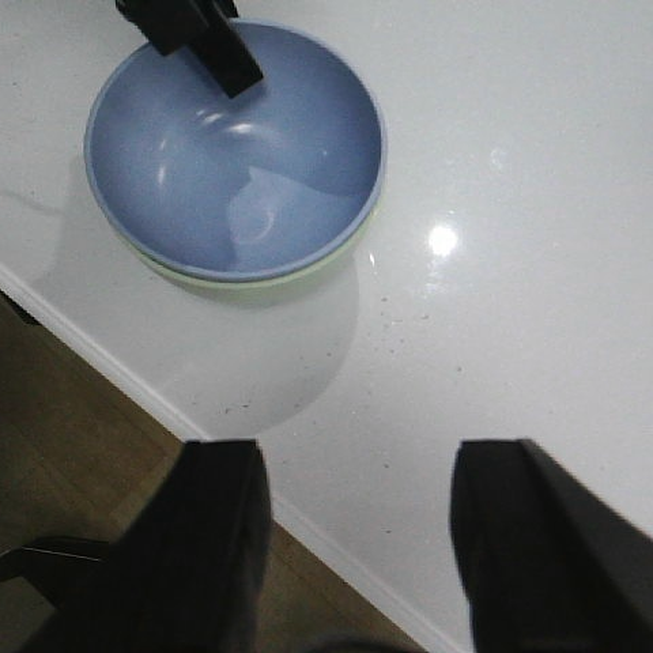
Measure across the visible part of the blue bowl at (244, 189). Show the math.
Physical span ≈ 13.3 cm
Opposite edges: (94, 194), (382, 117)
Apparent span = √((382 − 94)² + (194 − 117)²) = 298 px
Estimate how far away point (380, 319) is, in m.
0.345
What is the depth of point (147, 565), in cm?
8.0
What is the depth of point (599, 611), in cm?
7.4
